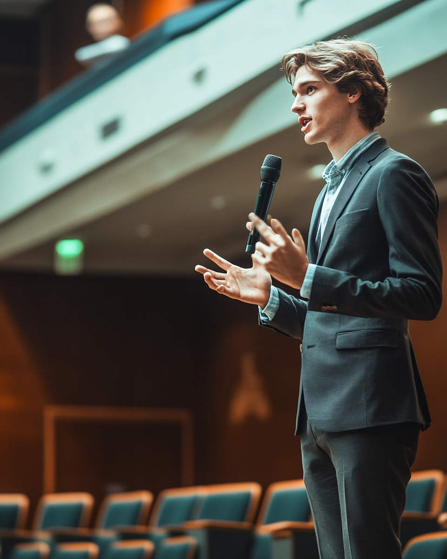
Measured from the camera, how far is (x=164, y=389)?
47.5ft

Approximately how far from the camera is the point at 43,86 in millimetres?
17382

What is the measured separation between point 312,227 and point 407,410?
1.92 ft

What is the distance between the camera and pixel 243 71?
8.29 meters

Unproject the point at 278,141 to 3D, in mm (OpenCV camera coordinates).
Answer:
(346, -865, 8948)

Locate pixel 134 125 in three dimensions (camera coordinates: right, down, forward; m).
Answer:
(-0.61, -1.06, 9.84)

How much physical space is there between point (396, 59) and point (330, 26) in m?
0.39

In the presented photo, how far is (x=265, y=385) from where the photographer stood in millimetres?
12820

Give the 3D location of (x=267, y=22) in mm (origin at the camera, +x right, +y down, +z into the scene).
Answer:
(244, -1442, 8021)

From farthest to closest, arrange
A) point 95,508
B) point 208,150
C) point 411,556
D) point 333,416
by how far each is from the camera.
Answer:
point 95,508, point 208,150, point 411,556, point 333,416

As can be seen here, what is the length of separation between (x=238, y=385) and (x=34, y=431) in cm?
200

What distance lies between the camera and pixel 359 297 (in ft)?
7.67

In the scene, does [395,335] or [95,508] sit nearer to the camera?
[395,335]

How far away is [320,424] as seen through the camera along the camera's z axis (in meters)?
2.45

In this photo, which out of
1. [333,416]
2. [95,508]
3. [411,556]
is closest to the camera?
[333,416]

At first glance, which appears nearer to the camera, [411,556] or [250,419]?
[411,556]

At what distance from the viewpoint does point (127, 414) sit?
14.2 meters

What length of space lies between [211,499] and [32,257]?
16.5ft

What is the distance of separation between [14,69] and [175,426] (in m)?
5.38

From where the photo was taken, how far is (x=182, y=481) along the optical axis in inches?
562

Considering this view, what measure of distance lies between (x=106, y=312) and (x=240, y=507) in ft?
18.3

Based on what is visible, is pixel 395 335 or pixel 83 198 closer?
pixel 395 335

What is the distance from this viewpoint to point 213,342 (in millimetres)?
14255
